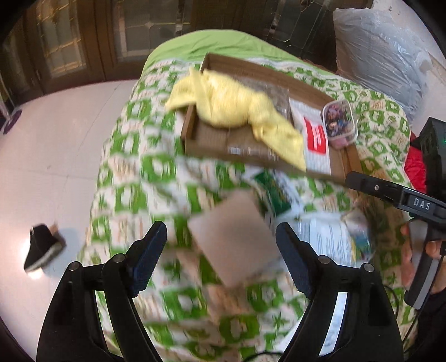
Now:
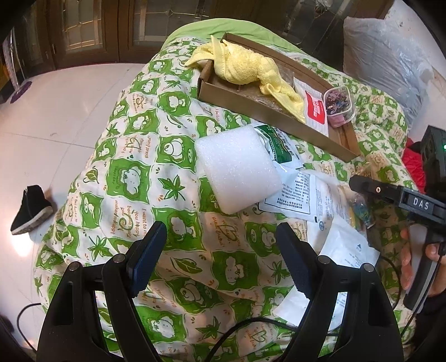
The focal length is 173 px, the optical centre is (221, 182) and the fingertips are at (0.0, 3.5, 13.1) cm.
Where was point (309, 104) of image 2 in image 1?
[308, 133]
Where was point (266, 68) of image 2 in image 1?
[258, 110]
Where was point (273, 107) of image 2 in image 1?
[269, 158]
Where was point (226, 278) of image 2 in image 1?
[232, 335]
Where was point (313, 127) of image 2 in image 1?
[313, 164]
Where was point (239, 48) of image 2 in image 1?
[224, 80]
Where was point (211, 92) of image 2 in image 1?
[197, 150]
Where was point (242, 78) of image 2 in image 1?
[231, 124]
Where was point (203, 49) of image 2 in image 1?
[182, 89]
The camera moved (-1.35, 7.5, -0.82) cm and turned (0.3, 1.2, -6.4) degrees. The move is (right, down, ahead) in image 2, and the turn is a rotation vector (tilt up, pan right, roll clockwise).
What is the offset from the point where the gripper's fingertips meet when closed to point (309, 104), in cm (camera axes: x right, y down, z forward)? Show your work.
In image 1: (308, 133)
Lens distortion: too large to triangulate
Estimated depth ≈ 24.0 cm
Right of the camera ≈ 14.7 cm
Down from the camera ≈ -13.2 cm
Offset = (right, down, depth) − fingertips = (14.7, -13.2, 24.0) − (0.0, 3.5, 13.1) = (14.7, -16.7, 10.9) cm
Is that point where the fingertips would close? no
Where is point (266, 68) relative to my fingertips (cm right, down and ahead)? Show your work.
In image 1: (258, 110)
Lens distortion: too large to triangulate
Estimated depth ≈ 18.0 cm
Right of the camera ≈ 5.8 cm
Down from the camera ≈ -14.6 cm
Offset = (right, down, depth) − fingertips = (5.8, -14.6, 18.0) − (0.0, 3.5, 13.1) = (5.8, -18.1, 4.9) cm
Is that point where the fingertips would close? no
